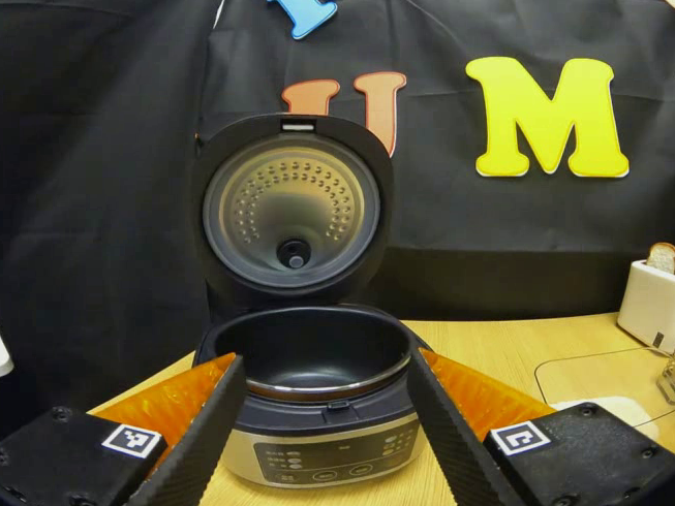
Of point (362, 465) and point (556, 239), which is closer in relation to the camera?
point (362, 465)

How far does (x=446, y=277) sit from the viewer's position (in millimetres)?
666

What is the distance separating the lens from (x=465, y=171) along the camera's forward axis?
0.616m

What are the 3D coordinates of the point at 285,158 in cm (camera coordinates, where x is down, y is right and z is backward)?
(-10.3, -5.0, -30.5)

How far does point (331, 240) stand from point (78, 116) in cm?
74.7

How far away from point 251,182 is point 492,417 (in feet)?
0.977

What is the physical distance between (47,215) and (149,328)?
1.414 feet

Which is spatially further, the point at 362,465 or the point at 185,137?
the point at 185,137

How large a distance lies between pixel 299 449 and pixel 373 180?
287mm

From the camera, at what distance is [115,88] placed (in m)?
0.613

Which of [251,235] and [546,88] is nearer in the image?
[251,235]

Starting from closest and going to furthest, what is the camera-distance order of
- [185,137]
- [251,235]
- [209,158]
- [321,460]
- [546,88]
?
[321,460], [209,158], [251,235], [546,88], [185,137]

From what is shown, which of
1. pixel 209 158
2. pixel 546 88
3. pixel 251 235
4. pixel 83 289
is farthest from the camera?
pixel 83 289

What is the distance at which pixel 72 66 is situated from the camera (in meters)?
0.497

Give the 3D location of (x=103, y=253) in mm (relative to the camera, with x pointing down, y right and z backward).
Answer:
(16, -573, -669)

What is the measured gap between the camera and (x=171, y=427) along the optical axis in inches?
3.19

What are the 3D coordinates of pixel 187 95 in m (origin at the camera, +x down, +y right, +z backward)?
(-0.500, -0.428, -0.770)

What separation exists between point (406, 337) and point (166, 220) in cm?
73.2

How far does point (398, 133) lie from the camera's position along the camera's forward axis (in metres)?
0.657

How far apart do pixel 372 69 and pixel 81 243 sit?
0.848 m

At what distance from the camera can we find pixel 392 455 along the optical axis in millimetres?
209

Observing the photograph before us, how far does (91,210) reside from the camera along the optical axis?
634 mm

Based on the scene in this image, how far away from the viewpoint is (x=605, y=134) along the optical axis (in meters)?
0.467
